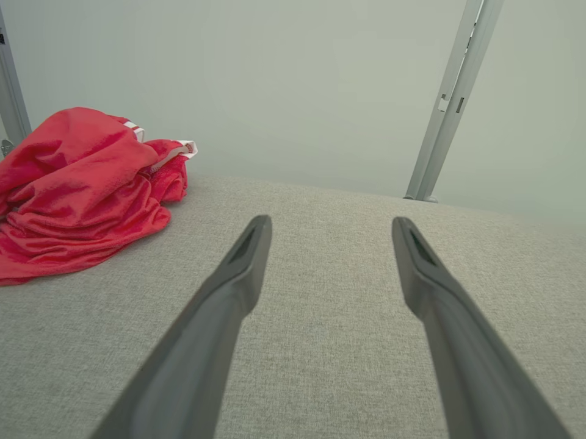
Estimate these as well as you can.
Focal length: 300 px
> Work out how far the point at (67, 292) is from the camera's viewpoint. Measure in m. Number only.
0.251
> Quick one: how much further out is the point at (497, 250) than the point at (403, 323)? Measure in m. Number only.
0.107
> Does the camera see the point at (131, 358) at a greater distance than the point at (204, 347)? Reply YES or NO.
YES
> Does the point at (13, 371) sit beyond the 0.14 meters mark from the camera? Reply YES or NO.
YES
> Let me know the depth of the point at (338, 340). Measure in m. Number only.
0.231
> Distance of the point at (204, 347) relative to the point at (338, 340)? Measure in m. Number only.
0.185
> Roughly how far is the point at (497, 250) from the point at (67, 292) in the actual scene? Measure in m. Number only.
0.452
